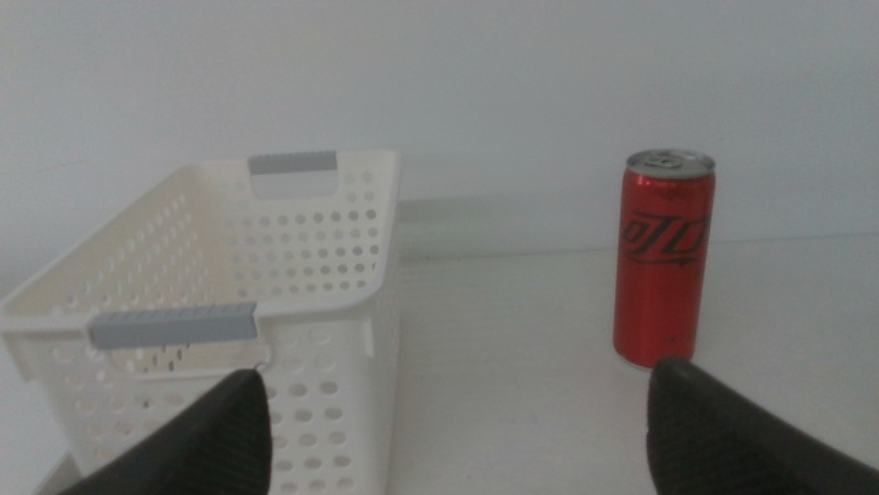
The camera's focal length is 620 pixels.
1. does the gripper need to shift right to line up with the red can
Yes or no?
Yes
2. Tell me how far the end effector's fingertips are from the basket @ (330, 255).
43.4 centimetres
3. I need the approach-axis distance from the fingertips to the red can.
26.1 centimetres
